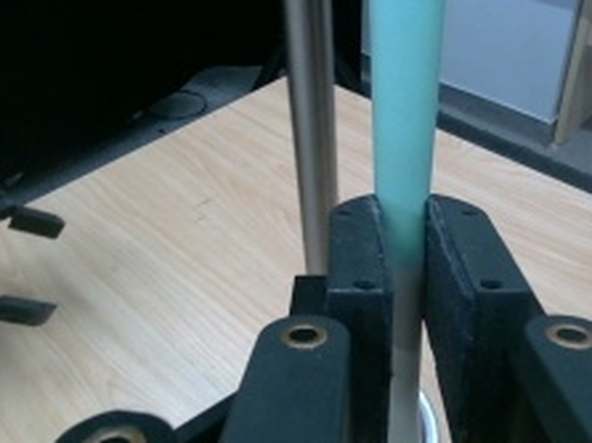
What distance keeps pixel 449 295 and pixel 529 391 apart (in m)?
0.020

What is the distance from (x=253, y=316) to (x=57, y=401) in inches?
6.46

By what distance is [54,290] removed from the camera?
1.834ft

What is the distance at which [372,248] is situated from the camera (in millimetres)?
87

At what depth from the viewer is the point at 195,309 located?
52.4 cm

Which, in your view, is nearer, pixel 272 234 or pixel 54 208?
pixel 272 234

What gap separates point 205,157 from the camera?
0.702m

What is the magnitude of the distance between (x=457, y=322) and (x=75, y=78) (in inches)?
68.70

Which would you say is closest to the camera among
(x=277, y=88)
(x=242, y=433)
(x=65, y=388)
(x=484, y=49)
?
(x=242, y=433)

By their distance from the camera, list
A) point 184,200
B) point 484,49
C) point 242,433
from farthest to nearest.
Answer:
point 484,49, point 184,200, point 242,433

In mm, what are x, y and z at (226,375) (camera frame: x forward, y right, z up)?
(468, -53, -122)

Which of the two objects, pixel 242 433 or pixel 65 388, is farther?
pixel 65 388

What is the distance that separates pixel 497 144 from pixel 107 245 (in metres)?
1.380

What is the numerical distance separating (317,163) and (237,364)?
266mm

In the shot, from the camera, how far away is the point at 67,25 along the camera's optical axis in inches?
61.77

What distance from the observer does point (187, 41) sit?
6.112 feet

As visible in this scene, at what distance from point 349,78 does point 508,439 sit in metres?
1.789

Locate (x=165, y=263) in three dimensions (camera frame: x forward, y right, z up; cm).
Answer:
(57.0, -12.3, -4.1)

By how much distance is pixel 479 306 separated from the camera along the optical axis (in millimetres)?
74

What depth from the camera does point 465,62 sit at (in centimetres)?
175.4

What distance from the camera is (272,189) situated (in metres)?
0.643

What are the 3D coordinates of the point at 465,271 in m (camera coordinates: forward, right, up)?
(0.080, 0.024, -0.007)

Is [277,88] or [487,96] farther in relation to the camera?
[487,96]
